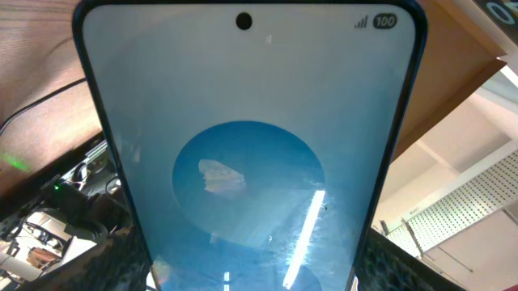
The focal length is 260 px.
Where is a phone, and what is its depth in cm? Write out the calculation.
Location: (251, 92)
Edge pixels: (109, 145), (393, 145)
Size in the image = 393 - 109 = 284 px
True size: about 7.5 cm
Distance from the camera = focal length * true size / size in the image = 260 * 7.5 / 284 = 6.9 cm
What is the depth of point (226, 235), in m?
0.09
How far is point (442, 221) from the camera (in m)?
2.14
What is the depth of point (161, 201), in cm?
7.9
